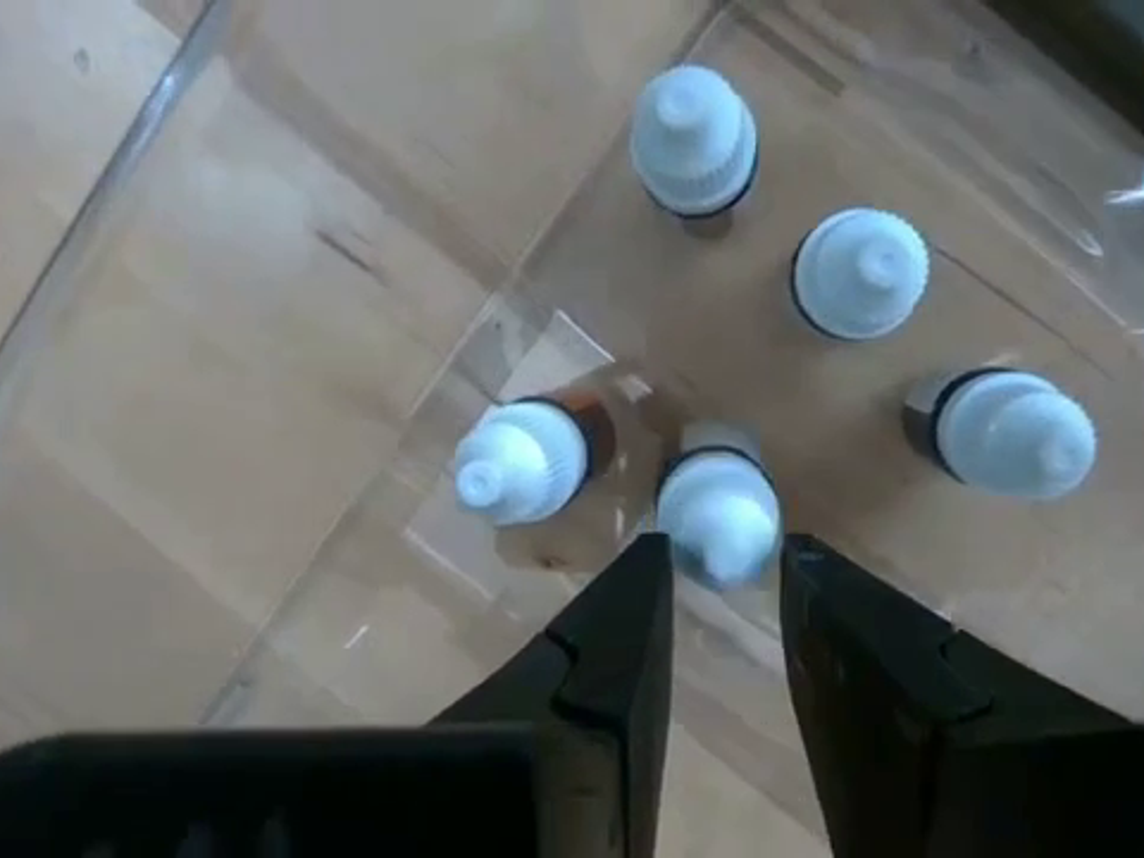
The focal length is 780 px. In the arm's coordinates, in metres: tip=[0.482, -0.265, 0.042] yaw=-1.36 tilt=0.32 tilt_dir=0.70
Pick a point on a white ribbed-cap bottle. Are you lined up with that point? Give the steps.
White ribbed-cap bottle: pixel (718, 501)
Where the gripper would land: (733, 561)
Offset right in the picture ≈ -0.002 m
Offset up in the picture ≈ 0.009 m
Picture right, in the arm's axes = (cos(yaw), sin(yaw)) = (cos(-1.36), sin(-1.36)) = (0.209, -0.978)
Picture up, in the arm's axes = (-sin(yaw), cos(yaw)) = (0.978, 0.209)
Move = offset right · picture right + offset up · picture up = -0.002 · (0.209, -0.978) + 0.009 · (0.978, 0.209) = (0.008, 0.004) m
New position = tip + move = (0.482, -0.265) + (0.008, 0.004) = (0.490, -0.261) m
Distance to move = √(0.008² + 0.004²) = 0.009 m
Lined up (within 0.02 m)? 0.009 < 0.02, so yes
